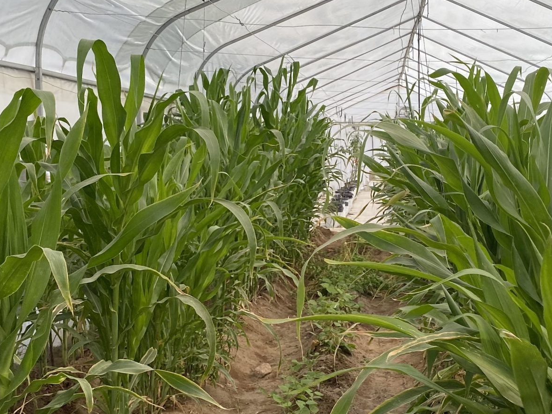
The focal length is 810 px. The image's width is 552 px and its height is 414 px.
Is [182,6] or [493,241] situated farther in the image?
[182,6]

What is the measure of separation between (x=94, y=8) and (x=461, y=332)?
3.97 m

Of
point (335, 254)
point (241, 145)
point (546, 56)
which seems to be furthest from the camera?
point (546, 56)

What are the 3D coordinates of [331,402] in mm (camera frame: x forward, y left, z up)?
(2647, -182, -643)

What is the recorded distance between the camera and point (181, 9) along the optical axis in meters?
5.41

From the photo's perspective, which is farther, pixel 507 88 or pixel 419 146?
pixel 507 88

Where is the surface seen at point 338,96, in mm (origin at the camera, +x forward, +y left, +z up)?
(14162, -1102, 1906)

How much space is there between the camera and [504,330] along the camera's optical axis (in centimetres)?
91

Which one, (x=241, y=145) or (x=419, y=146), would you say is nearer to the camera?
(x=419, y=146)

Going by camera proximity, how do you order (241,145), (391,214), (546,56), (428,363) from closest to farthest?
(428,363) → (241,145) → (391,214) → (546,56)

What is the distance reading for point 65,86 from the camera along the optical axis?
4.50 m

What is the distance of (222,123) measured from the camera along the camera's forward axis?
2.52 m

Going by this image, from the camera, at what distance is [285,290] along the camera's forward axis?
15.4 feet

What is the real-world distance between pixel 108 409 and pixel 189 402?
0.66m

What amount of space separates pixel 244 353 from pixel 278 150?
0.85m

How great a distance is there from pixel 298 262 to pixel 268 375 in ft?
4.19

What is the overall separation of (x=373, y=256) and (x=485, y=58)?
15.8 feet

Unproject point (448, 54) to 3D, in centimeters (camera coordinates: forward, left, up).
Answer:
(1126, -241, 212)

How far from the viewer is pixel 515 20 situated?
24.1 ft

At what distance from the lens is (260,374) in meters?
3.20

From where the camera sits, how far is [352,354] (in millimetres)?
3309

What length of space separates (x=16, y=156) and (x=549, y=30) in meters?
6.76

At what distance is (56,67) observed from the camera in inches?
169
